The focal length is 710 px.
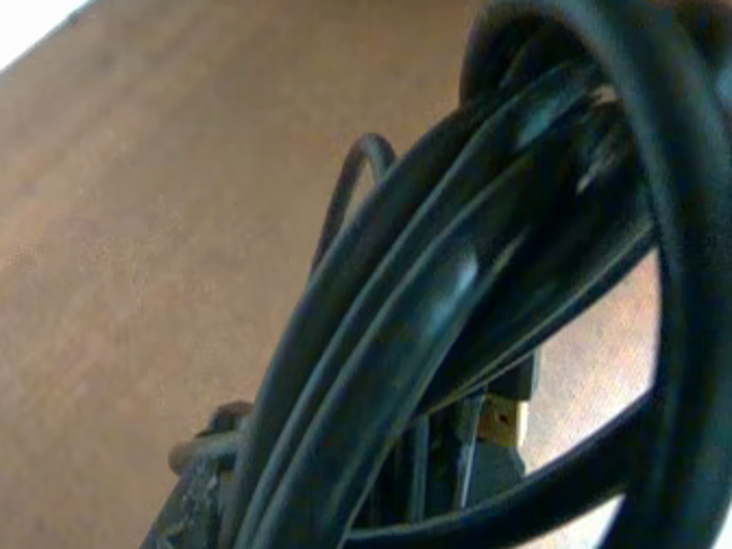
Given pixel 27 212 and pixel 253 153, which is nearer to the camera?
pixel 27 212

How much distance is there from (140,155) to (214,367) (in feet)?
0.60

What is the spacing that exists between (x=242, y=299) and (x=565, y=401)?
0.20m

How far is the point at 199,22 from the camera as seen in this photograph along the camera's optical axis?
0.59 m

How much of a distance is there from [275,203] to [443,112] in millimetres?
153

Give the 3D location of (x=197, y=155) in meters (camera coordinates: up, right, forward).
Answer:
(0.088, -0.124, 0.508)

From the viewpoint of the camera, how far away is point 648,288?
0.47 meters

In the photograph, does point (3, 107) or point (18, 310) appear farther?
point (3, 107)

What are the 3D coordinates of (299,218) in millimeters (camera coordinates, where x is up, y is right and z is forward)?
(38, -46, 483)

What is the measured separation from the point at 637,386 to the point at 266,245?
0.24m

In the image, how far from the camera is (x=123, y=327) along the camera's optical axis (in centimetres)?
42.6

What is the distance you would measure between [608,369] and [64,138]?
40.6cm

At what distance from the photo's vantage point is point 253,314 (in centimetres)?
43.9

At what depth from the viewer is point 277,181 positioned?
0.50m

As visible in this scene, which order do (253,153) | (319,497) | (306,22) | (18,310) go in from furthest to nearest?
(306,22) > (253,153) > (18,310) > (319,497)

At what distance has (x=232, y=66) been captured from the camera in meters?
0.56

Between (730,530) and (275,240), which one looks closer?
(730,530)

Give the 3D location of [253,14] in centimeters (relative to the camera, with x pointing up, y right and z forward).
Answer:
(22.7, -9.8, 60.1)

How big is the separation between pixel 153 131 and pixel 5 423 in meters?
0.24

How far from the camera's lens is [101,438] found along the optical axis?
387mm

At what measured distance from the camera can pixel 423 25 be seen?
605 millimetres

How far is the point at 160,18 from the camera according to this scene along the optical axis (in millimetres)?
590

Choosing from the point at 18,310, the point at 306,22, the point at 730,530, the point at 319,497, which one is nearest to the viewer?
the point at 319,497
